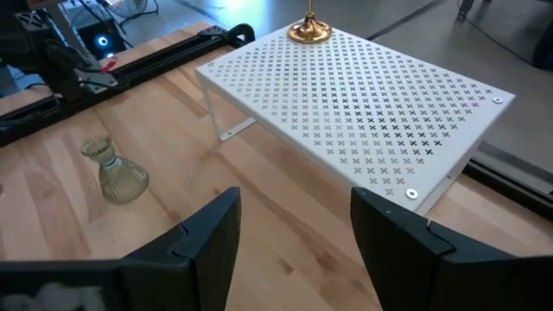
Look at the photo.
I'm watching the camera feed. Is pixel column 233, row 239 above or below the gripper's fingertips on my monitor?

below

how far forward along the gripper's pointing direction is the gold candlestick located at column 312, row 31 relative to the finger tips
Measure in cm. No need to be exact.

35

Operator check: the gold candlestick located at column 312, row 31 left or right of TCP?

right

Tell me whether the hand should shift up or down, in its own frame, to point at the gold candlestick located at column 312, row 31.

up

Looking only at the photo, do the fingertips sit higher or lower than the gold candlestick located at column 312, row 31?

lower

